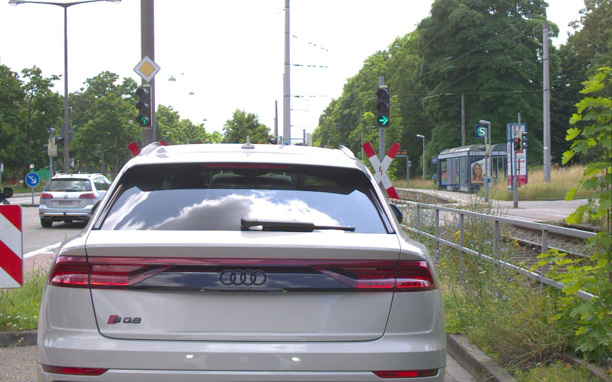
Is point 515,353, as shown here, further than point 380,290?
Yes

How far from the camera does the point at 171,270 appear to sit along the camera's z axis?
4728 millimetres

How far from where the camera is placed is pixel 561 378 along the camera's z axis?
7.31 meters

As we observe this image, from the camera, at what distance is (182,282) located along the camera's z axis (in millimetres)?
4752

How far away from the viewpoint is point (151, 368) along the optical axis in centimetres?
461

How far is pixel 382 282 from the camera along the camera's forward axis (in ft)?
16.0

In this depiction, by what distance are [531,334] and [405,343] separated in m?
3.58

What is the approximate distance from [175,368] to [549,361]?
395 centimetres

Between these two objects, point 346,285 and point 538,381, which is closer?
point 346,285

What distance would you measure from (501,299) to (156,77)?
15143 millimetres

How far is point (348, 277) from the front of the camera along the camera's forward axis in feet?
15.6

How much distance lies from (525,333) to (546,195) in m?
44.8

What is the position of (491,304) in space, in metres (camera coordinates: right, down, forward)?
(1.65, 1.02, 9.57)

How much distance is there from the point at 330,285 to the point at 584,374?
3284 mm

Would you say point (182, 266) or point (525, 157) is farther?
point (525, 157)

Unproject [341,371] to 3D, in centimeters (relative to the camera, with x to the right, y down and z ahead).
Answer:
(16, 78, 464)

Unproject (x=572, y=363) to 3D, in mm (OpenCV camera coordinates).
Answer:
(1903, 1242, 7749)

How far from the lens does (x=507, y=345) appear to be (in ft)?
26.7

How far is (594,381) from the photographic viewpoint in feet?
23.1

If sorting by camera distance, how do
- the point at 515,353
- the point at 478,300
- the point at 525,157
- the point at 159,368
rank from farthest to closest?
the point at 525,157 > the point at 478,300 > the point at 515,353 > the point at 159,368

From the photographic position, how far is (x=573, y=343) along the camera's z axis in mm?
7731

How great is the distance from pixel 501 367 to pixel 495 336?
0.26 meters

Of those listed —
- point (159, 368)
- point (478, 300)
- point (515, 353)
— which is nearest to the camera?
point (159, 368)
